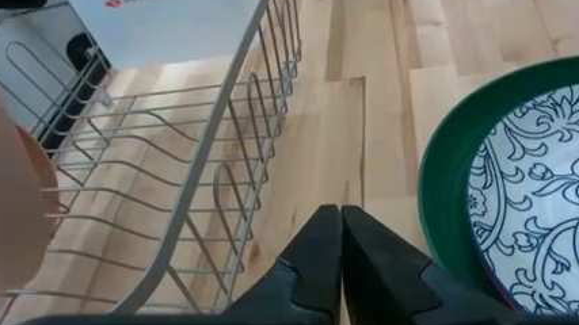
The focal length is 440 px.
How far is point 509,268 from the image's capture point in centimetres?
24.4

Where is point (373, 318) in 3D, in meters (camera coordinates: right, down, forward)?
(0.014, 0.027, 0.075)

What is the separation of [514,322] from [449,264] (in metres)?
0.23

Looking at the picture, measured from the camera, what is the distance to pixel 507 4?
1.504 ft

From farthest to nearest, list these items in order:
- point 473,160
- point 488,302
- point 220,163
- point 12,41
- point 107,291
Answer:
point 12,41 → point 220,163 → point 107,291 → point 473,160 → point 488,302

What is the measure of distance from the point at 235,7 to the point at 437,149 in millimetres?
239

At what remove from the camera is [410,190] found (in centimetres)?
34.0

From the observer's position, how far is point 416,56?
0.45m

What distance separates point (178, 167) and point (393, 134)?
0.677 feet

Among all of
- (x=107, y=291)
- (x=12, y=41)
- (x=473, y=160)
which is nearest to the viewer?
(x=473, y=160)

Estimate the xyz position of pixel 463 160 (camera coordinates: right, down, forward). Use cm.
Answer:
(12.0, -0.2, 30.1)

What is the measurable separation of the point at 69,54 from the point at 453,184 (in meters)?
0.55

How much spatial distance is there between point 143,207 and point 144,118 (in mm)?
132

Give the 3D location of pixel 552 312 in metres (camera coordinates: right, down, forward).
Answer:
(0.136, 0.077, 0.224)

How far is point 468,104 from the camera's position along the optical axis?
323 mm

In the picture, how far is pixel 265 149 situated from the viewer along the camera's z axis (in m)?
0.41

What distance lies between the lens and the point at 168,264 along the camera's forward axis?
0.19m

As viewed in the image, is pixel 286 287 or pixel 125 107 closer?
pixel 286 287

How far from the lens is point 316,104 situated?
0.44 m

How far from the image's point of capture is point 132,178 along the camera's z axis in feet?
1.43

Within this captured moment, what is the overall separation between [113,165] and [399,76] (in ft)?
1.00

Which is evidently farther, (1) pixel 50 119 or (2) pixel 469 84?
(1) pixel 50 119

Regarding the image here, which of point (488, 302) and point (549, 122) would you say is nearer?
point (488, 302)
